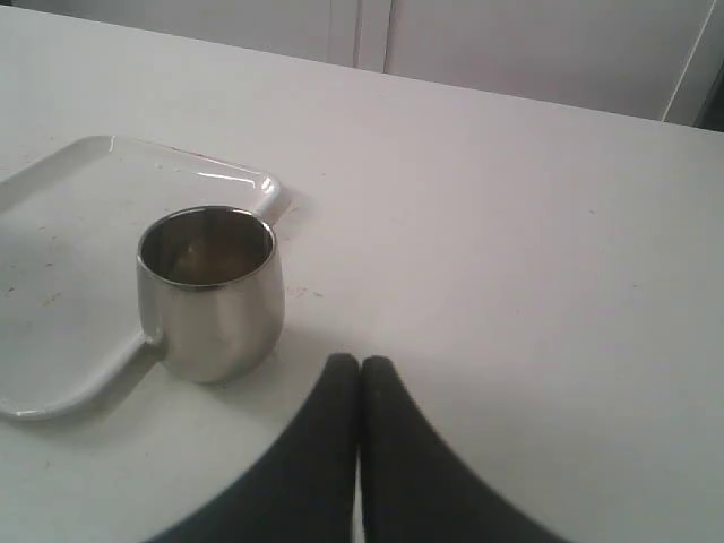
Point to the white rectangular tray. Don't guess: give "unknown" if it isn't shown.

(67, 226)

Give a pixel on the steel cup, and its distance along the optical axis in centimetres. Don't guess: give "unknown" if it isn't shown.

(210, 293), 28 centimeters

